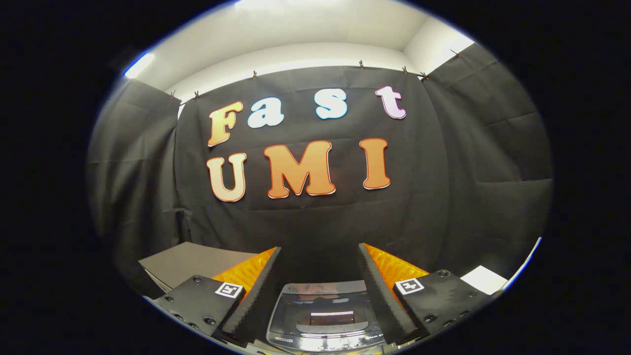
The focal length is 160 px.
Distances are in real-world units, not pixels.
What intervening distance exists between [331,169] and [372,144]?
0.982ft

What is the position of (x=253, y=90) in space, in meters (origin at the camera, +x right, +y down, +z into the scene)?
(-0.475, -0.732, 0.885)

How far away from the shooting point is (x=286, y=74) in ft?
2.917

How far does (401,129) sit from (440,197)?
613 millimetres

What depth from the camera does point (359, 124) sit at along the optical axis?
87.8cm

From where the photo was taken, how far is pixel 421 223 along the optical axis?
875 mm

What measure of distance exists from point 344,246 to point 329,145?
0.682 meters

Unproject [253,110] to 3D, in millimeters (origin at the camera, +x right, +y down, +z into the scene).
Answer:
(-436, -524, 882)

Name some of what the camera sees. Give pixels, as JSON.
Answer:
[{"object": "washing machine", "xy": [323, 315]}]

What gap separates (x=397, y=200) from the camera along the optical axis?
0.875 meters

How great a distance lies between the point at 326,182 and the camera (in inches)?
34.33

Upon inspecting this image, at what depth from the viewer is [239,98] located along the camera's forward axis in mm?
883

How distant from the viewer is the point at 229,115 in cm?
87.7

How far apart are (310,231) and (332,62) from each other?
4.709 feet

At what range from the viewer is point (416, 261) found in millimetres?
877
